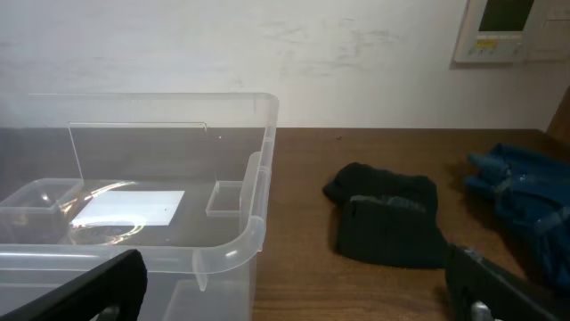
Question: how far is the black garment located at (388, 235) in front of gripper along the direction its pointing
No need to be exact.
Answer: 17cm

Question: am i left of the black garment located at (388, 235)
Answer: yes

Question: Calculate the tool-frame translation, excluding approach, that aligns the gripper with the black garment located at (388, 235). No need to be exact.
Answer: 11cm to the right / 13cm down

